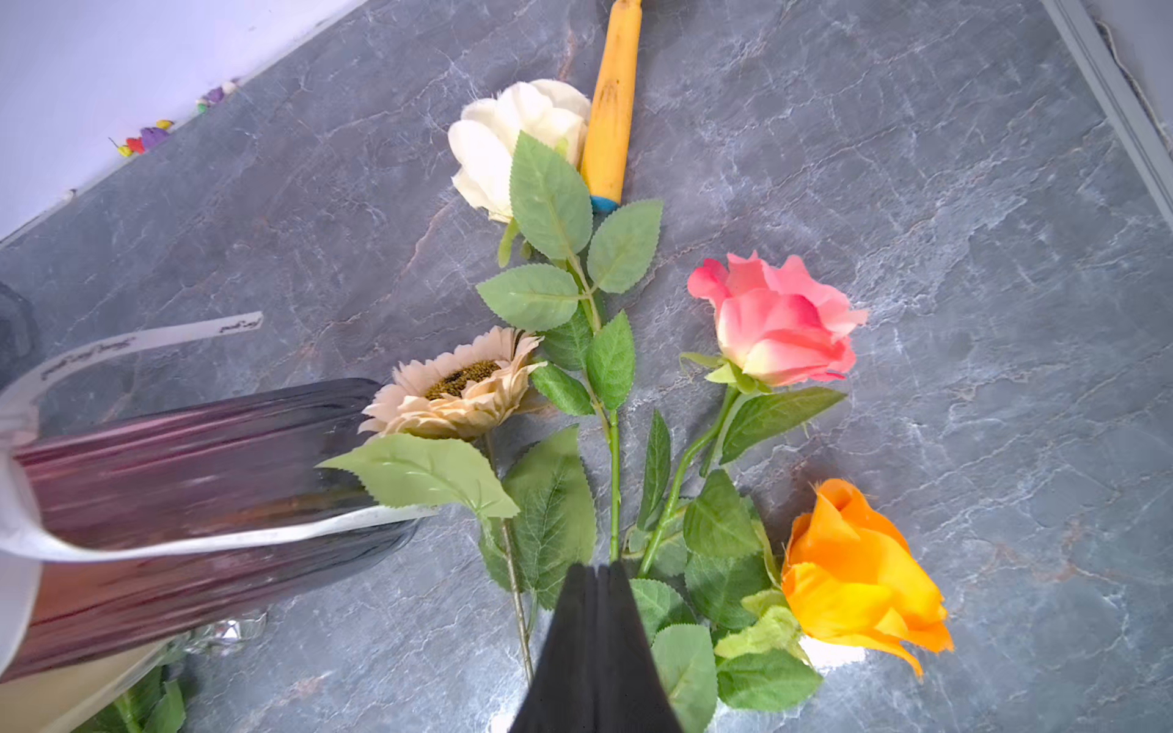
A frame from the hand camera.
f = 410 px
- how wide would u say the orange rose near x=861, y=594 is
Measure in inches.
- About 2.1 inches across.
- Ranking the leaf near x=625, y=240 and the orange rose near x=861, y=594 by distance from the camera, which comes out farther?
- It would be the leaf.
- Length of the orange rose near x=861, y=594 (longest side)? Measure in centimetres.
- around 8.8 centimetres
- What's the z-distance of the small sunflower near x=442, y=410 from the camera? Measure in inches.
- Maybe 7.4 inches.
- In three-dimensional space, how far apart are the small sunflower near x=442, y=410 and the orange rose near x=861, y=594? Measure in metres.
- 0.188 metres
